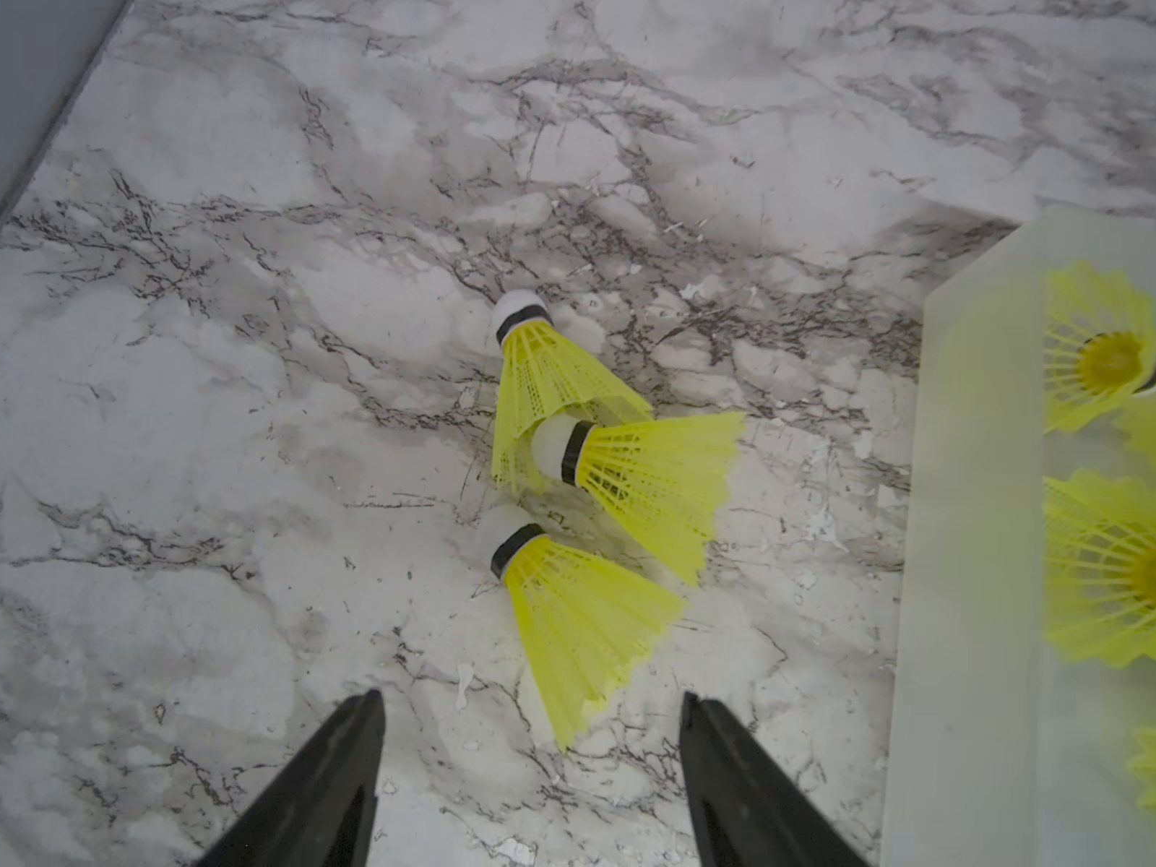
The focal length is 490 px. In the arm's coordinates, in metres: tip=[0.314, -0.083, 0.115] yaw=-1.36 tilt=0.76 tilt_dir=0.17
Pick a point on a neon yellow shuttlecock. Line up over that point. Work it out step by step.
Neon yellow shuttlecock: pixel (1102, 344)
Spot straight below the gripper: (518, 656)
Offset right in the picture ~ 0.215 m
Offset up in the picture ~ 0.104 m
Picture right, in the arm's axes = (cos(yaw), sin(yaw)) = (cos(-1.36), sin(-1.36)) = (0.209, -0.978)
Picture up, in the arm's axes = (-sin(yaw), cos(yaw)) = (0.978, 0.209)
Move = offset right * picture right + offset up * picture up = 0.215 * (0.209, -0.978) + 0.104 * (0.978, 0.209) = (0.147, -0.189) m
Target = tip + move = (0.314, -0.083) + (0.147, -0.189) = (0.461, -0.272) m
Distance to move = sqrt(0.147**2 + (-0.189)**2) = 0.239 m
Lined up before moving (within 0.02 m)? 0.239 >= 0.02, so no
